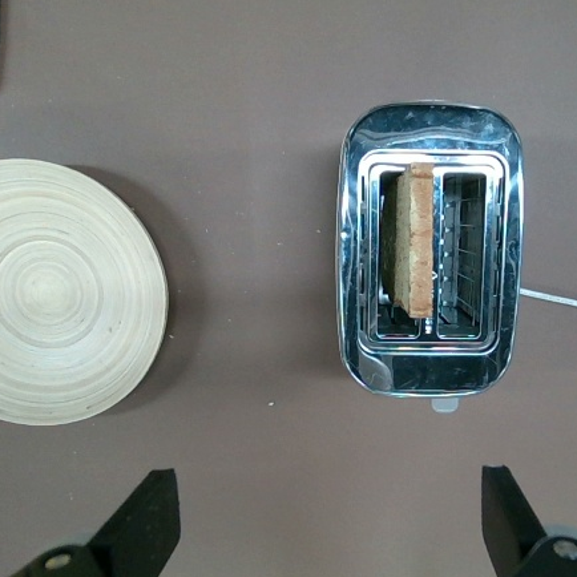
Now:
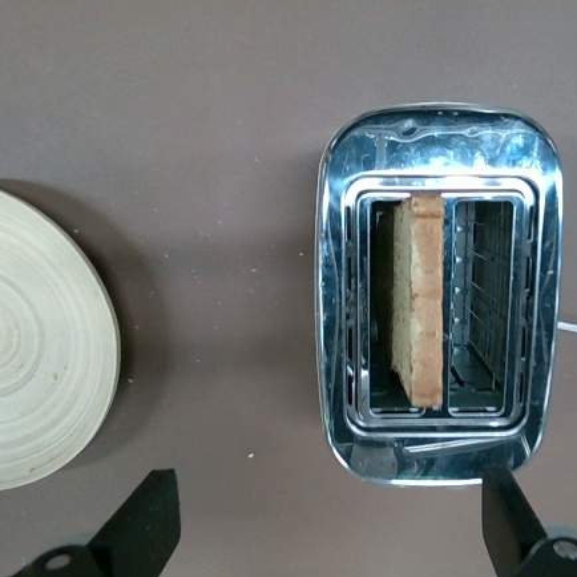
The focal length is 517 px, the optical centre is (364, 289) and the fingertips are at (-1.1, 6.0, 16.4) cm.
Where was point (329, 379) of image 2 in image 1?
[345, 307]
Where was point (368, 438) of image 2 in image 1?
[376, 355]
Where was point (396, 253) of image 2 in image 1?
[399, 211]
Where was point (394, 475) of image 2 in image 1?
[395, 388]
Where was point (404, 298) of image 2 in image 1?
[405, 241]
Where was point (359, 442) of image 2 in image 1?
[368, 359]
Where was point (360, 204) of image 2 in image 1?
[372, 173]
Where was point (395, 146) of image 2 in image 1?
[399, 130]
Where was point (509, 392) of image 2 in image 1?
[485, 322]
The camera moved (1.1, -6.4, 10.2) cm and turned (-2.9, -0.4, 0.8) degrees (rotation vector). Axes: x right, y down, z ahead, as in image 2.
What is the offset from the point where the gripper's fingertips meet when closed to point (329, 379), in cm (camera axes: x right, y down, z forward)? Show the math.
Same point in image 1: (345, 307)
Lens distortion: small
Corrected for the turn = (345, 307) rotated by (2.9, 0.4, -0.8) degrees = (349, 281)
Parallax in y = 281 - 379 = -98 px
Pixels from centre = 281 - 289 = -8 px
Depth = (focal length * move down - pixels from centre * move ahead) / parallax = (517 * (-6.4) - (-8) * 10.2) / (-98) = (-3308.8 - (-81.6)) / (-98) = -3227.2 / (-98) = 32.9 cm
Right of the camera = (x - centre x) * depth / focal length = (329 - 364) * 32.9 / 517 = -2.2 cm
Down from the camera = (y - centre y) * depth / focal length = (379 - 289) * 32.9 / 517 = 5.7 cm
Offset = (right, down, depth) - fingertips = (-2.2, 5.7, 32.9) - (-1.1, 6.0, 16.4) = (-1.1, -0.3, 16.5) cm
Would the fingertips close on that exact spot? no
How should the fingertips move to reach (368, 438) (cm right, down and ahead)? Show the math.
Same point in image 1: (376, 355)
Lens distortion: small
Corrected for the turn = (376, 355) rotated by (2.9, 0.4, -0.8) degrees = (380, 328)
Parallax in y = 328 - 438 = -110 px
Pixels from centre = 328 - 289 = 39 px
Depth = (focal length * move down - pixels from centre * move ahead) / parallax = (517 * (-6.4) - 39 * 10.2) / (-110) = (-3308.8 - 397.8) / (-110) = -3706.6 / (-110) = 33.7 cm
Right of the camera = (x - centre x) * depth / focal length = (368 - 364) * 33.7 / 517 = 0.3 cm
Down from the camera = (y - centre y) * depth / focal length = (438 - 289) * 33.7 / 517 = 9.7 cm
Offset = (right, down, depth) - fingertips = (0.3, 9.7, 33.7) - (-1.1, 6.0, 16.4) = (1.4, 3.7, 17.3) cm
Would the fingertips close on that exact spot? no
